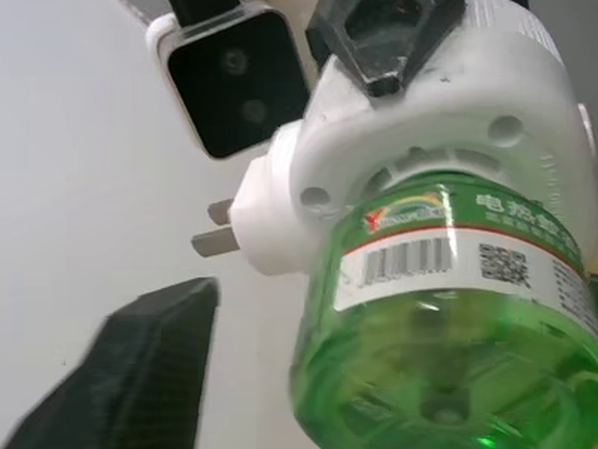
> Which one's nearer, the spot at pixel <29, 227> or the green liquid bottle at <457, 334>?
the green liquid bottle at <457, 334>
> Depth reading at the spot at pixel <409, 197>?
8.5 cm
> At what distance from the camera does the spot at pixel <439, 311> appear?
7.0 cm
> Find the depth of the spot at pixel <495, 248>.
7.3 cm
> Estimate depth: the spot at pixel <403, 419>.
8.4 cm
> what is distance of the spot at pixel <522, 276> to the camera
7.2 cm
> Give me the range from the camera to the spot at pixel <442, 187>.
8.5 cm
